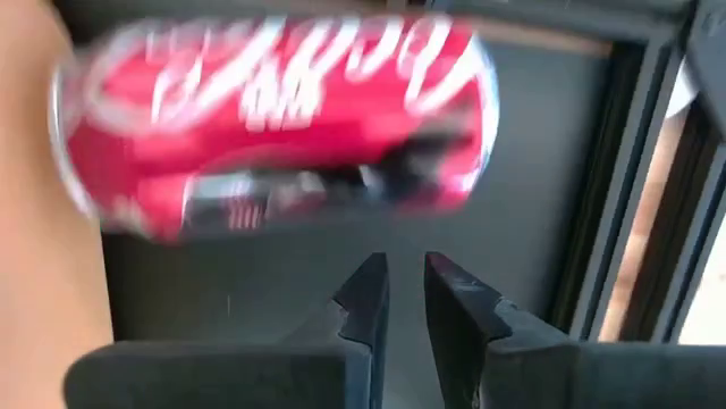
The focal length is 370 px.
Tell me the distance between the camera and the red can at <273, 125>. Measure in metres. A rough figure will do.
0.09 metres
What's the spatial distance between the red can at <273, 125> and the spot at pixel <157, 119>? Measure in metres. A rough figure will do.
0.03 metres
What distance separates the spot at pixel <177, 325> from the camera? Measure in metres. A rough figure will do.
0.17 metres
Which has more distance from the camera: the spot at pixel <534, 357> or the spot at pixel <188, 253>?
The spot at pixel <188, 253>
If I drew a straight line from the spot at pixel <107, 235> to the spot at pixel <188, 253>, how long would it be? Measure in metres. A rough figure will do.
0.03 metres
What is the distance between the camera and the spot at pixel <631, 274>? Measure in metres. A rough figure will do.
0.21 metres
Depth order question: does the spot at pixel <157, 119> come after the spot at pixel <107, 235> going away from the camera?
No
